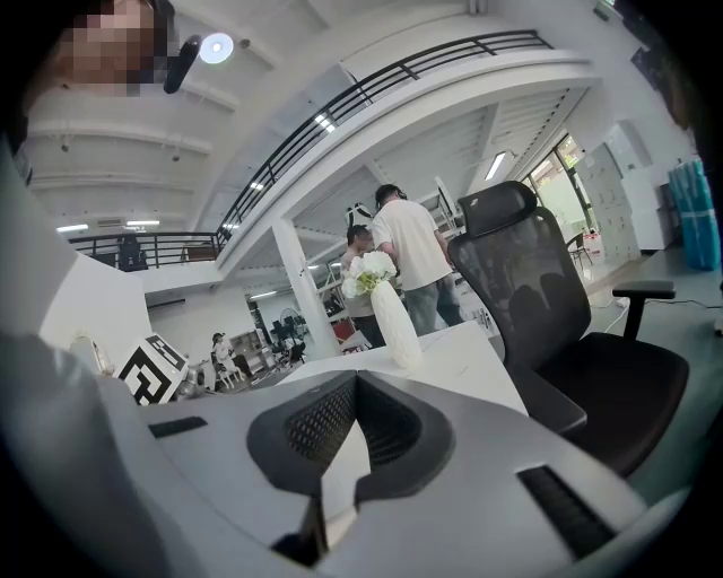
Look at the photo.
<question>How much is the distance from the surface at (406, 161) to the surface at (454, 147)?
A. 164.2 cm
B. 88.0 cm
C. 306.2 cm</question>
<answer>B</answer>
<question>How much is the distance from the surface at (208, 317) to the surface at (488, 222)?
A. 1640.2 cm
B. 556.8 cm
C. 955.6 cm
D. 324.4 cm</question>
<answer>B</answer>
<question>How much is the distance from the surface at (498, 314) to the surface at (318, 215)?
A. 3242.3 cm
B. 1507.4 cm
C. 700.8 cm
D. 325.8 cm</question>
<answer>D</answer>
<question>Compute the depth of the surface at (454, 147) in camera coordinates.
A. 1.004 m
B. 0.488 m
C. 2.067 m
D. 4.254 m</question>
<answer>C</answer>
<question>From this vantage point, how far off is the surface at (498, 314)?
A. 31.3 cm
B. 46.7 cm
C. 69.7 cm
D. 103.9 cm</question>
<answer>B</answer>
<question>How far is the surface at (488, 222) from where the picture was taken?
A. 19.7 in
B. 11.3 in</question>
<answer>A</answer>
